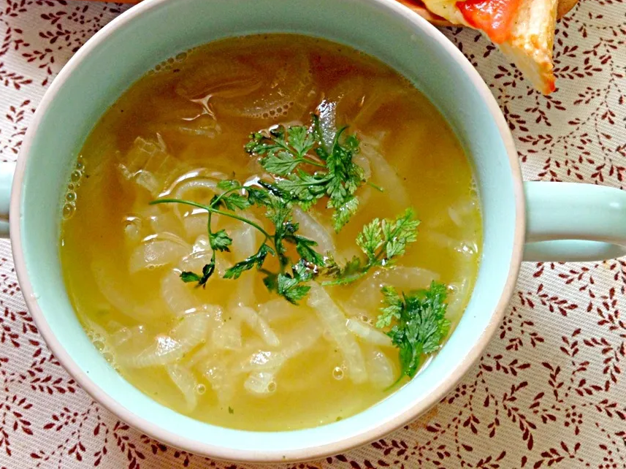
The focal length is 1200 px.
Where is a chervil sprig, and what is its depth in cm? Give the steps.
Pixel: (311, 167)
Edges: (251, 134), (358, 201)
Apparent size = √((358 - 251)² + (201 - 134)²) = 126 px
Real size ≈ 2.7 cm
Distance = focal length · real size / apparent size = 1200 · 2.7 / 126 = 25.7 cm
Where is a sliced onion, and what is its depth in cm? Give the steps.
Pixel: (338, 331)
Edges: (313, 284), (364, 380)
Apparent size = √((364 - 313)² + (380 - 284)²) = 109 px
Real size ≈ 2.3 cm
Distance = focal length · real size / apparent size = 1200 · 2.3 / 109 = 25.3 cm
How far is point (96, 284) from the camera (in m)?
0.253
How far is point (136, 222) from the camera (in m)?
0.257
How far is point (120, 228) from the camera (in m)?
0.257
